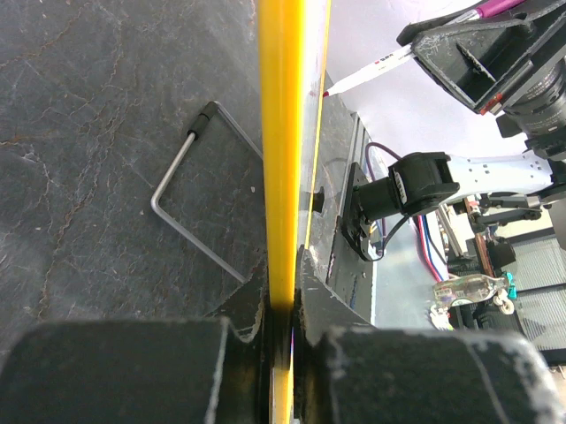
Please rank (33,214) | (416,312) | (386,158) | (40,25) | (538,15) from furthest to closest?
(386,158)
(416,312)
(538,15)
(40,25)
(33,214)

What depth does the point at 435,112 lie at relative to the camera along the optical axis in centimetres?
77.2

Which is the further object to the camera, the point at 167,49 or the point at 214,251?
the point at 167,49

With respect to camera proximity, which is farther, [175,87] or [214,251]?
[175,87]

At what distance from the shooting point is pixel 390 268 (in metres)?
0.646

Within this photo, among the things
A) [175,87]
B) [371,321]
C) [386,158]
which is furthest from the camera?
[386,158]

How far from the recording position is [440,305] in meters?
0.877

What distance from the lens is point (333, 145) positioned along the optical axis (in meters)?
0.599

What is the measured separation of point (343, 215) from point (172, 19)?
33.7 centimetres

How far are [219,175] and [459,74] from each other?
8.26 inches

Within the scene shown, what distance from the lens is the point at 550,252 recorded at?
2.917 m

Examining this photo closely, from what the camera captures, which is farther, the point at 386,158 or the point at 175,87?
the point at 386,158

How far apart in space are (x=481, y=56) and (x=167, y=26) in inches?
10.48

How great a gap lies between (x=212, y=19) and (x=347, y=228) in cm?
31.8

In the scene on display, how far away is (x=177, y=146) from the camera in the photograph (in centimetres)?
27.5

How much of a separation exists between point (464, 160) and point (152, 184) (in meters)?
0.449

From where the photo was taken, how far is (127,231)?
0.214 m

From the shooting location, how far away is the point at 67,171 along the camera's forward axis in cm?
19.4

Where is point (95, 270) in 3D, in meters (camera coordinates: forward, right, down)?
(0.190, -0.107, 0.032)

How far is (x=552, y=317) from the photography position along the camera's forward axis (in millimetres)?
2635

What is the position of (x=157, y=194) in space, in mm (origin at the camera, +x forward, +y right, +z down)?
(242, -91, -13)

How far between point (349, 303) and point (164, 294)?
28.2 cm

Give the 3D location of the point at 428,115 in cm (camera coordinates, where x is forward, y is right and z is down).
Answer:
(77.8, 31.6, -22.0)
